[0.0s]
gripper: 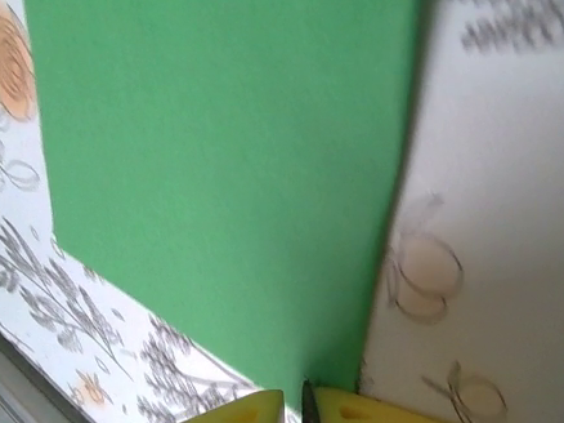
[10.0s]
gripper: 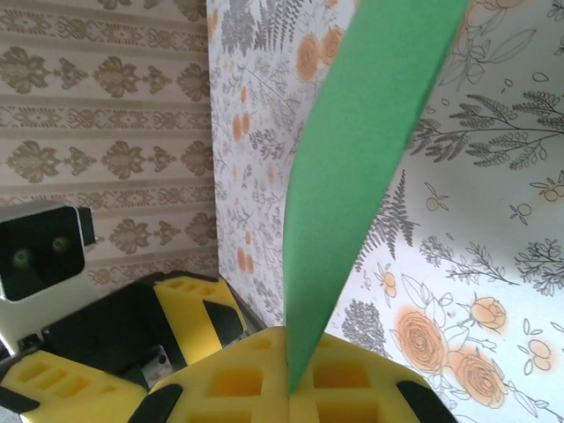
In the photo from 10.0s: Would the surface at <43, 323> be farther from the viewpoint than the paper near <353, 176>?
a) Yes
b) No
a
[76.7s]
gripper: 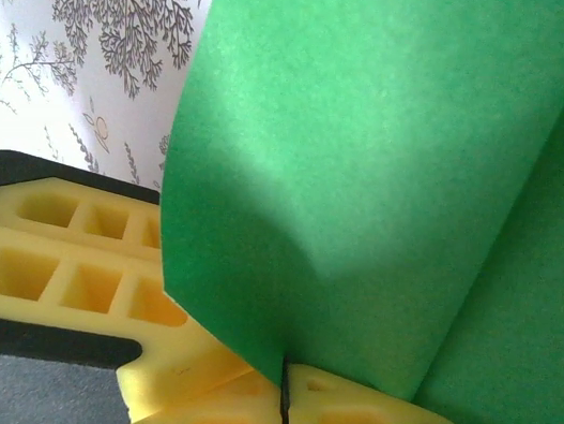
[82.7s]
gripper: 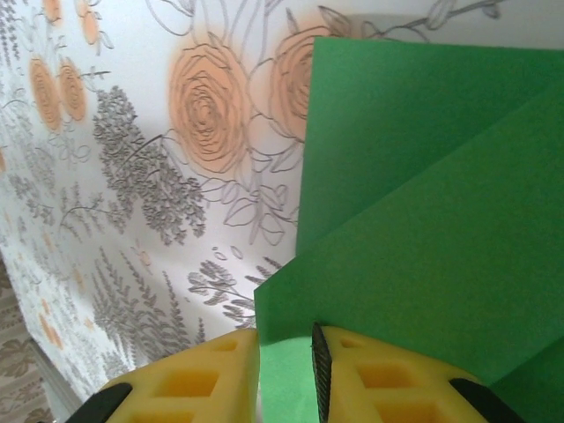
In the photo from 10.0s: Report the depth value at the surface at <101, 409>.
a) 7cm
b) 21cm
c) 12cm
c
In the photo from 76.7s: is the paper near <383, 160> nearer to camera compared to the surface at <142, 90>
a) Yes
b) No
a
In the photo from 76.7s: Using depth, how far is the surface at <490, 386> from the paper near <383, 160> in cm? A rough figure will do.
4cm
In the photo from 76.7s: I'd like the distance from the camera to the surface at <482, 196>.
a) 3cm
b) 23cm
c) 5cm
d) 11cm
c
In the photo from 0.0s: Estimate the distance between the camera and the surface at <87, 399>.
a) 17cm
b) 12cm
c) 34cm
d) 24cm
a
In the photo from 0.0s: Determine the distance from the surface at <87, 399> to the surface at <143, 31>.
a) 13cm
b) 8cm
a
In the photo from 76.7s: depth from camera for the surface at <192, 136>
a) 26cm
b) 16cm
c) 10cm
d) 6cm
d
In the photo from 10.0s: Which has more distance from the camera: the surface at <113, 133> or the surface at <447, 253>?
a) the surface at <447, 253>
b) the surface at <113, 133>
b
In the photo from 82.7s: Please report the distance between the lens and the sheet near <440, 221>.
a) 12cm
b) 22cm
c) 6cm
c
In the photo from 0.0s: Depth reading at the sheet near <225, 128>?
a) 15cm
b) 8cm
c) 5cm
b
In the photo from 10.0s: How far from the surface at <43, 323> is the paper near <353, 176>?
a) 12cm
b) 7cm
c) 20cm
c
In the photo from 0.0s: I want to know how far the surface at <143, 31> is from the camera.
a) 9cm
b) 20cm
a
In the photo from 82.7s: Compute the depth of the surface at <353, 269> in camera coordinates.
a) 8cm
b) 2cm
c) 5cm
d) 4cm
a
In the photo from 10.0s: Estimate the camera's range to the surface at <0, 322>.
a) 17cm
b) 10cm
a
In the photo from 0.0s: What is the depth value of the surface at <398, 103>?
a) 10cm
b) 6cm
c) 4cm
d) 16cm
b
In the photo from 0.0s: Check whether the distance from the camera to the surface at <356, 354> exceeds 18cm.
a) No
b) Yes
a
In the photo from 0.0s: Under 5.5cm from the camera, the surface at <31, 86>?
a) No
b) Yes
a
